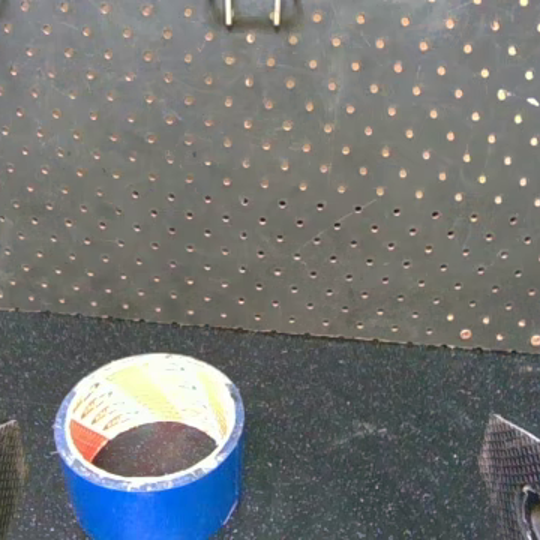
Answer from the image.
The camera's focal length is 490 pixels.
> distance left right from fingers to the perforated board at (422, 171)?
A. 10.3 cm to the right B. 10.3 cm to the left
A
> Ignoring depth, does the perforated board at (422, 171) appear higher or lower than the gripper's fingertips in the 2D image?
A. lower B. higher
B
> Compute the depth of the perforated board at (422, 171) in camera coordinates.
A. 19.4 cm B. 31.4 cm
B
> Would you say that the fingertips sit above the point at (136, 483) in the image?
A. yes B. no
A
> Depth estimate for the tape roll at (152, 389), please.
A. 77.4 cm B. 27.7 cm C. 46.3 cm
B
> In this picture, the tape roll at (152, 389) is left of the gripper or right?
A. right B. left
B
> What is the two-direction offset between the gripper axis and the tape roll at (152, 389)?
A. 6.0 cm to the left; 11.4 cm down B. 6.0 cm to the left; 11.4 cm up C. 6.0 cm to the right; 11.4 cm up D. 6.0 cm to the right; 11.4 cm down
A
